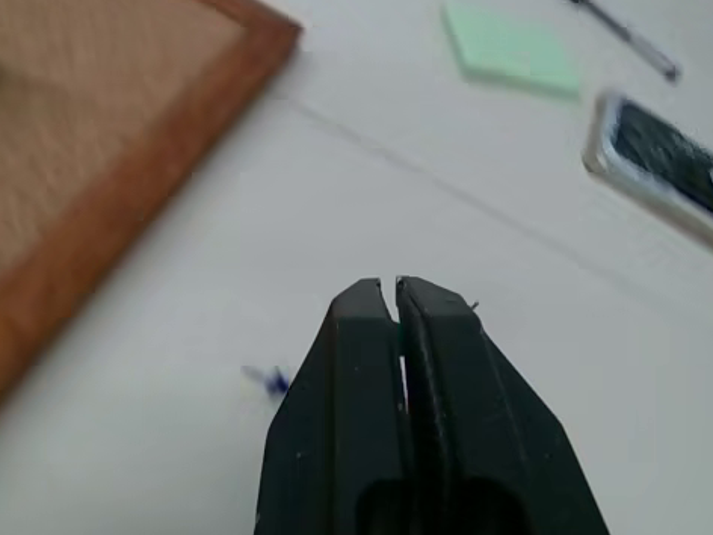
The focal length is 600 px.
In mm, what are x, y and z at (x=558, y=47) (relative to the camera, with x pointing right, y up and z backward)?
(124, 135, -364)

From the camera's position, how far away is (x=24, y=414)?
145mm

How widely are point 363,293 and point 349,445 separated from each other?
3.2 centimetres

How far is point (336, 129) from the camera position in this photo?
24.7 centimetres

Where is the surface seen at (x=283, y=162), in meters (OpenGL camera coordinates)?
(-0.028, 0.040, -0.223)

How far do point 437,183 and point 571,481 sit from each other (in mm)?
203

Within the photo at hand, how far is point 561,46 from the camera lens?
1.204ft

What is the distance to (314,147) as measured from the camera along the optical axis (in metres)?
0.235

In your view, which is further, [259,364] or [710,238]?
[710,238]

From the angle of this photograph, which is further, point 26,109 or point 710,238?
point 710,238

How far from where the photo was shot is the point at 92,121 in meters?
0.190

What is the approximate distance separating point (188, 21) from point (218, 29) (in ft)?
0.040

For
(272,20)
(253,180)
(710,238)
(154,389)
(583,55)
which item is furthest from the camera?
(583,55)

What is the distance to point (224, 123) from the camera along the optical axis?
0.682ft

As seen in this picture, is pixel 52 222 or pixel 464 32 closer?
pixel 52 222

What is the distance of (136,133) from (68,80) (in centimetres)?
3.1

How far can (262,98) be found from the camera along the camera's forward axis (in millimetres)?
236

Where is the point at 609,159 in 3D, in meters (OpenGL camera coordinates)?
(0.130, 0.056, -0.310)

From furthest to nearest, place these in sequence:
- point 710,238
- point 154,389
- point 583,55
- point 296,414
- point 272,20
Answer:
point 583,55 > point 710,238 > point 272,20 > point 154,389 > point 296,414

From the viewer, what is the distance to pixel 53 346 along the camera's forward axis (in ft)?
0.508

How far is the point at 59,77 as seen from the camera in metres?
0.194

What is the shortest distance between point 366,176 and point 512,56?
0.153 m

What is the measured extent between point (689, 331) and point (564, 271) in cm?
6.7
